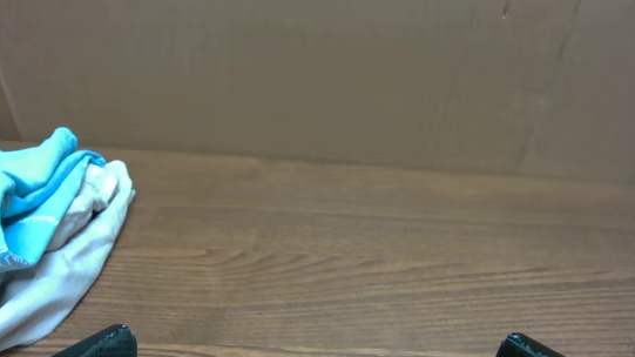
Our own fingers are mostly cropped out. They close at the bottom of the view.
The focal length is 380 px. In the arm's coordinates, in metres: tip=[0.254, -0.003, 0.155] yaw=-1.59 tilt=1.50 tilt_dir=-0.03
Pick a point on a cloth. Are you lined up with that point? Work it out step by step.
Cloth: at (4, 309)
Where the gripper would land if lowered vertically: below the picture
Error right in the picture ≈ -0.200 m
Error up in the picture ≈ 0.121 m
Picture right, in the arm's axes = (cos(yaw), sin(yaw)) = (cos(-1.59), sin(-1.59)) = (-0.019, -1.000)
Picture up, in the arm's axes = (-sin(yaw), cos(yaw)) = (1.000, -0.019)
Move = error right × picture right + error up × picture up = -0.200 × (-0.019, -1.000) + 0.121 × (1.000, -0.019) = (0.125, 0.198) m
Target = tip + move = (0.254, -0.003) + (0.125, 0.198) = (0.379, 0.195) m
Length of the move = √(0.125² + 0.198²) = 0.234 m
Lined up (within 0.02 m)? 0.234 ≥ 0.02, so no
